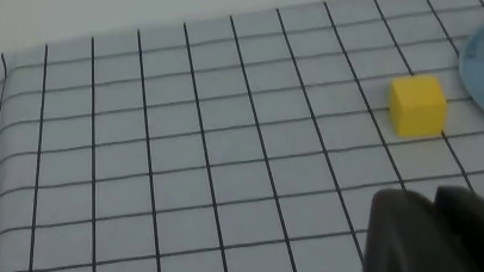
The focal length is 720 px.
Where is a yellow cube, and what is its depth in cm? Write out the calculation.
Position in the image: (419, 105)
Opposite edges: (415, 75), (420, 137)
Apparent size = √((420 - 415)² + (137 - 75)²) = 62 px
True size ≈ 5.2 cm
Distance from the camera = focal length · true size / apparent size = 720 · 5.2 / 62 = 60.4 cm
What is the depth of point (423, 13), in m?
0.743
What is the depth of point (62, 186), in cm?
62.9
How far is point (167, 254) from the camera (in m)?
0.560
